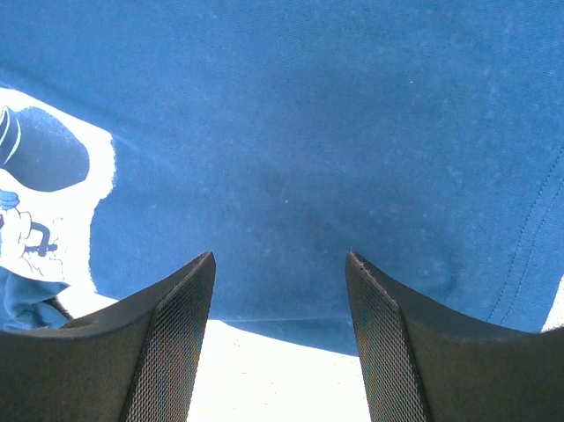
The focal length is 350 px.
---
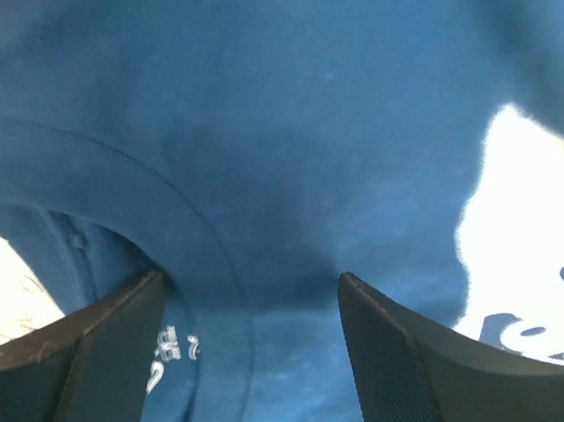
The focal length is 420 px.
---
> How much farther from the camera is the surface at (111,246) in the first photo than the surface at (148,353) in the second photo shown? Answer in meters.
0.124 metres
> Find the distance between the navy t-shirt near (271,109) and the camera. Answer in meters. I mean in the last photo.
0.125 metres
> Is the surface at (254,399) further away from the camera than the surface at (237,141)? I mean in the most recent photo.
Yes
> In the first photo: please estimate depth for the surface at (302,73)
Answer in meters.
0.174 metres
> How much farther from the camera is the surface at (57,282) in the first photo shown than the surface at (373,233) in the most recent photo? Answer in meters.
0.108 metres
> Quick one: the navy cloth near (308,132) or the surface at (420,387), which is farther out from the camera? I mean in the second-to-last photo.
The navy cloth near (308,132)
